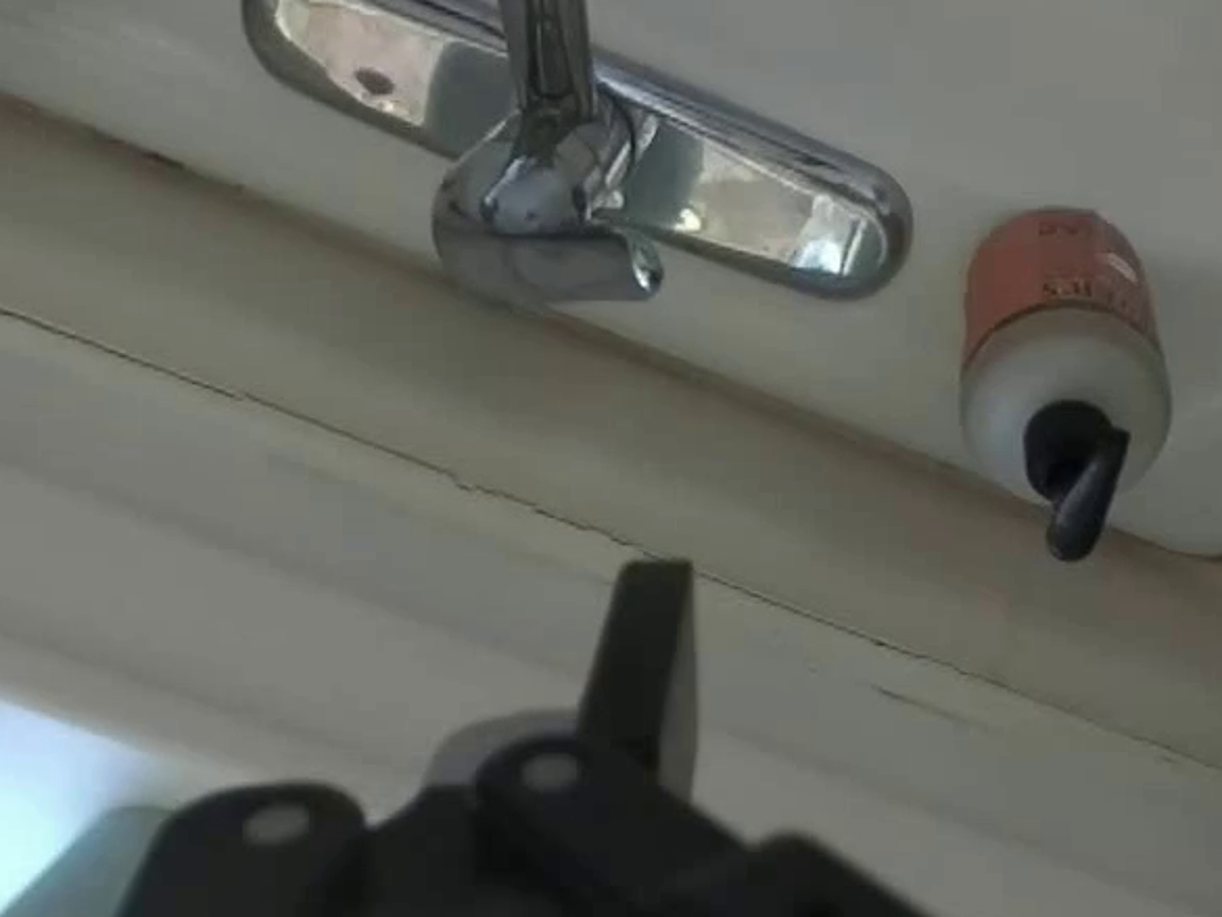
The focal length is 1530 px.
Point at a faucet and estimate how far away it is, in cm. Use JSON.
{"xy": [527, 243], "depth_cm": 42.4}
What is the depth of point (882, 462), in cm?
61.9
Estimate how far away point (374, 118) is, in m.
0.58
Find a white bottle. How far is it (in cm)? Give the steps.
Position in the image: (1066, 389)
Endpoints: (962, 404), (1164, 363)
Apparent size = sqrt((1164 - 962)**2 + (404 - 363)**2) = 206 px
Real size ~ 6.3 cm
Depth = focal length * real size / apparent size = 1530 * 6.3 / 206 = 46.8 cm
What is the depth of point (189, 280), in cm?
56.9
